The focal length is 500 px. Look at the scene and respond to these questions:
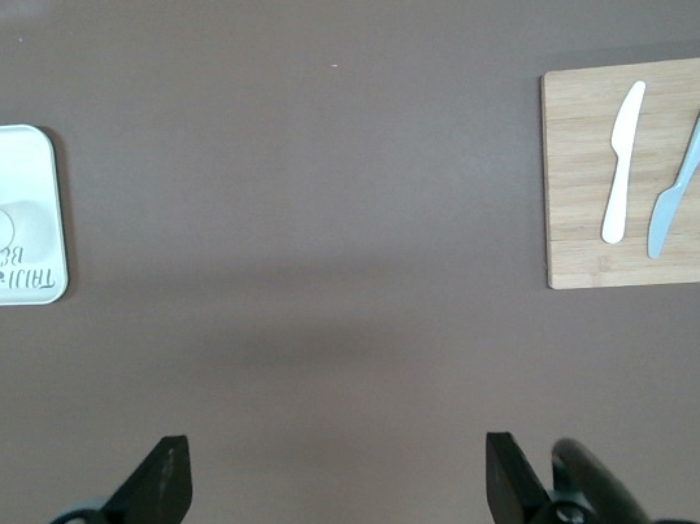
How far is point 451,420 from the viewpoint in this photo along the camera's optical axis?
1.967 feet

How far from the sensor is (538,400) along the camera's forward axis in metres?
0.583

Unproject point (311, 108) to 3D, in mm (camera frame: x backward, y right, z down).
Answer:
(-579, -45, -177)

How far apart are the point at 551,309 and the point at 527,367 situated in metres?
0.074

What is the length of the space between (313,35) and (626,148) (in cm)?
36.8

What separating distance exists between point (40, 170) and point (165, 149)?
6.35 inches

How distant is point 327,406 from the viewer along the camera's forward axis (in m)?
0.618

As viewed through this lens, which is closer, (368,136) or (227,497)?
(368,136)

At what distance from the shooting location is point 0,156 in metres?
0.631

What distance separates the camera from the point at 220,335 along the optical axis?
62.5cm

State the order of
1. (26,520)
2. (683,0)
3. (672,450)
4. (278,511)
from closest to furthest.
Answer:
(683,0) < (672,450) < (278,511) < (26,520)

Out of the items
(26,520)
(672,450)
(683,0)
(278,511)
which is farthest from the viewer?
(26,520)

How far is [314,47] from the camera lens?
57.1 centimetres

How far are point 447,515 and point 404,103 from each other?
1.638 ft

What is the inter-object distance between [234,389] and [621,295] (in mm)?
474

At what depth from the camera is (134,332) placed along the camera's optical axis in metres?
0.639

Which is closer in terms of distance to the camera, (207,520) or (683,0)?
(683,0)

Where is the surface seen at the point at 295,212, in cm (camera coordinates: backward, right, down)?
(-59.5, -6.4, -5.9)

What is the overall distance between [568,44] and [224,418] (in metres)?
0.597

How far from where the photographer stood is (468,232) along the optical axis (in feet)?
1.877

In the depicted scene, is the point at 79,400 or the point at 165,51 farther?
the point at 79,400

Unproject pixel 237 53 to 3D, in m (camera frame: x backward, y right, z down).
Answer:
(-0.583, -0.130, -0.242)

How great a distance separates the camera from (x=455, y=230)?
22.58 inches
